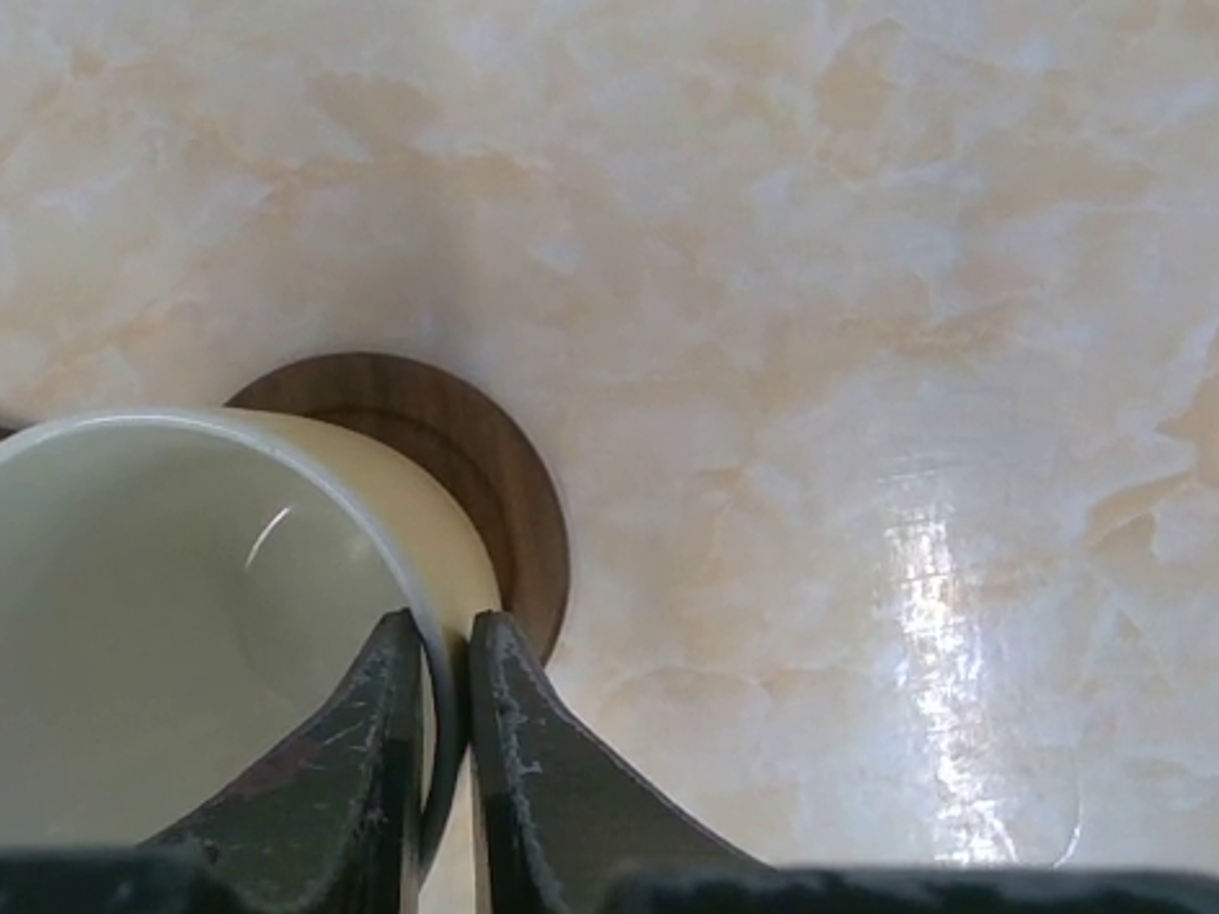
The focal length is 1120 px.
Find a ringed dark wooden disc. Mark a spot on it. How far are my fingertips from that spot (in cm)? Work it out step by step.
Where the fingertips would meet: at (451, 632), depth: about 14.9 cm
Ringed dark wooden disc: at (393, 398), depth: about 23.7 cm
Forward = object depth - fingertip depth = 23.7 - 14.9 = 8.8 cm
Right of the fingertips: about -1.5 cm
Down from the fingertips: about -3.7 cm
Distance = sqrt(forward^2 + right^2 + down^2) = sqrt(8.8^2 + (-1.5)^2 + (-3.7)^2) = 9.7 cm
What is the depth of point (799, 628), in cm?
23.6
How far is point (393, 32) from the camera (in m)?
0.236
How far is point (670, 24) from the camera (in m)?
0.229
